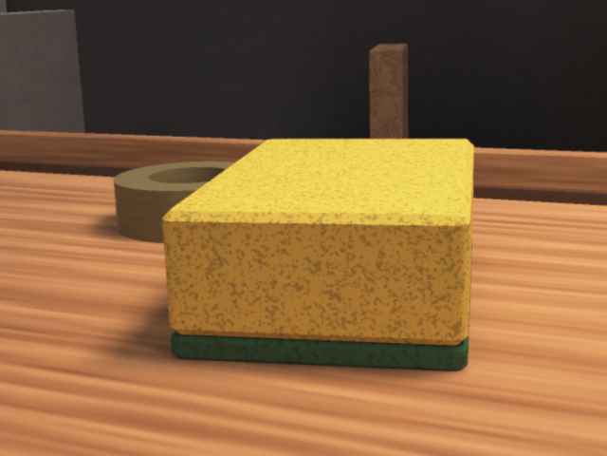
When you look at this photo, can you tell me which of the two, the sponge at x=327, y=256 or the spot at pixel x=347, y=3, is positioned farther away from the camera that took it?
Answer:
spot at pixel x=347, y=3
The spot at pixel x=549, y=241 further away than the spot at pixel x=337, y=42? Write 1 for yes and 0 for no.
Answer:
0
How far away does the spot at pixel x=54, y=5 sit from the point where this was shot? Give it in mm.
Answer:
4088
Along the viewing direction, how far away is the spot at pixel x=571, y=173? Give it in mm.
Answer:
514
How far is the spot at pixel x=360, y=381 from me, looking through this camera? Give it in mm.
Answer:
206
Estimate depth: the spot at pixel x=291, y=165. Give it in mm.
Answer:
264
